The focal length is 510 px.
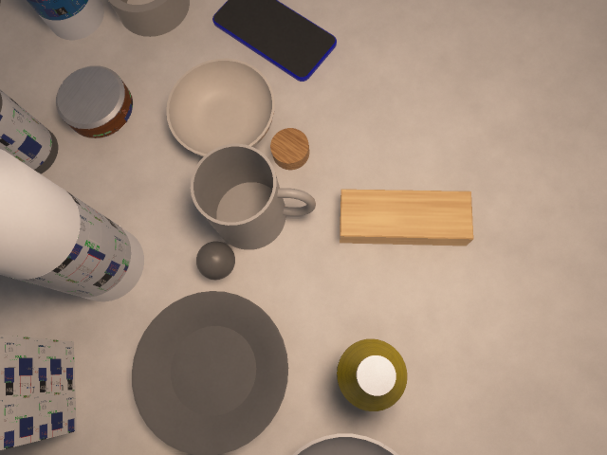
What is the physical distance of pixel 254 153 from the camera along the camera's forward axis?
51.0 cm

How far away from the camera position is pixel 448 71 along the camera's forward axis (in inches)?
24.90

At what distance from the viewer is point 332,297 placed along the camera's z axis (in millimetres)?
567

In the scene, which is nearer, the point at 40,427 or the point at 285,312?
the point at 40,427

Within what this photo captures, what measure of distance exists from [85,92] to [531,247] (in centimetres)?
55.0

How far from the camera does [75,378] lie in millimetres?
560

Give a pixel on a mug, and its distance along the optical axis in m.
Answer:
(242,194), 0.601 m

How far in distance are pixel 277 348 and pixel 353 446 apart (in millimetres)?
123

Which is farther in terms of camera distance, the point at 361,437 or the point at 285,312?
the point at 285,312

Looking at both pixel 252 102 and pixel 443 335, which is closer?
pixel 443 335

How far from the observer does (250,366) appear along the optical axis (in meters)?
0.549

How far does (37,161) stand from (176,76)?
19.8 centimetres

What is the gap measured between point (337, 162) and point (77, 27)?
380 mm

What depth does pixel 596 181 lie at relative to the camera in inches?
23.02

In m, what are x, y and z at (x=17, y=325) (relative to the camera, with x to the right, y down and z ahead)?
(-0.325, 0.111, 0.579)

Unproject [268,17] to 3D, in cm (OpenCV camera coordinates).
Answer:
(-4.5, -27.1, 65.9)

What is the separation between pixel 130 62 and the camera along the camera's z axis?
2.174ft

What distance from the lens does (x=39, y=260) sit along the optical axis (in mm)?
406

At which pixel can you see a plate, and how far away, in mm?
[210, 373], 549 mm
